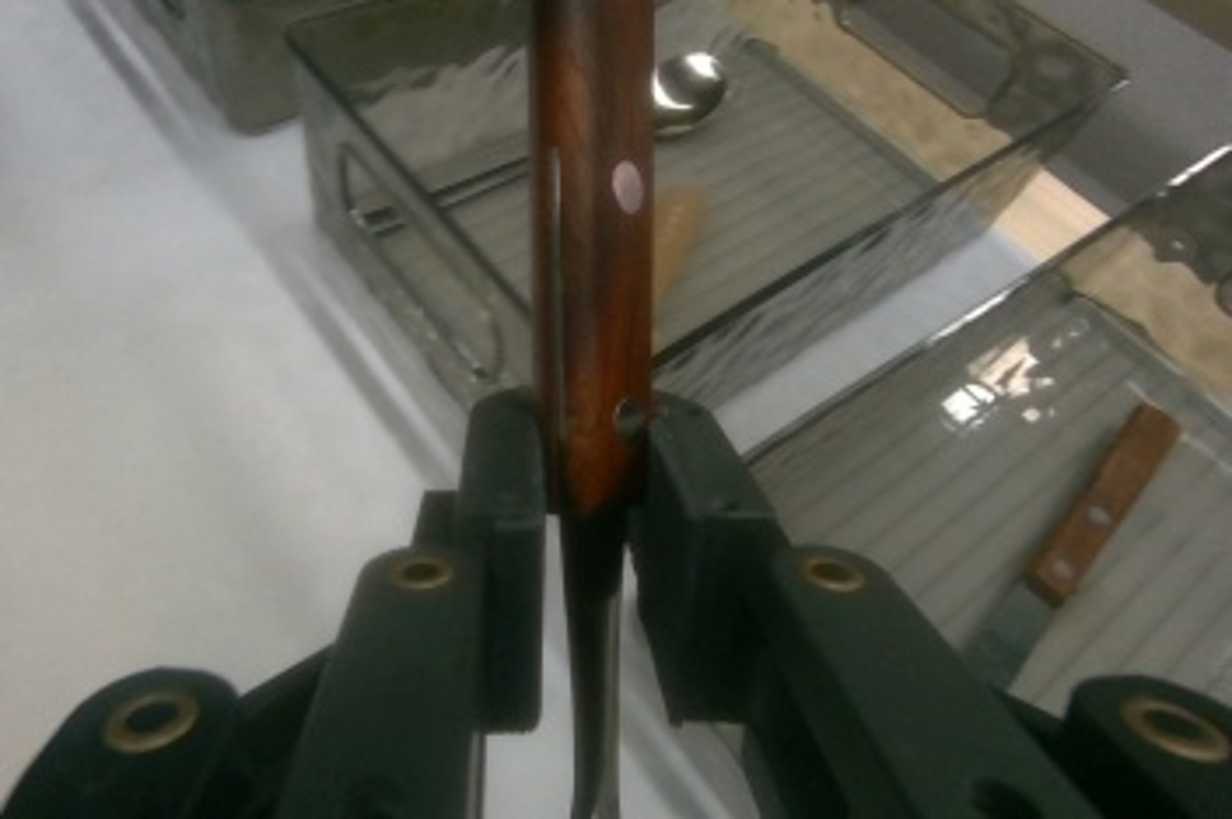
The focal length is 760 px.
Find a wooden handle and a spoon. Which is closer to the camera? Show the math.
Wooden handle: at (572, 369), depth ~ 8.8 cm
Spoon: at (691, 82), depth ~ 32.4 cm
Compare the depths: 8.8 < 32.4
Answer: wooden handle
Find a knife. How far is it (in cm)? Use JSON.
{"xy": [1142, 442], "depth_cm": 26.2}
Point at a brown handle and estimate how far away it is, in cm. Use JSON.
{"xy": [1093, 519], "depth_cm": 24.5}
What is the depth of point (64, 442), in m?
0.229
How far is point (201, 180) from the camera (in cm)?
29.2
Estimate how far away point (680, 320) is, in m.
0.283
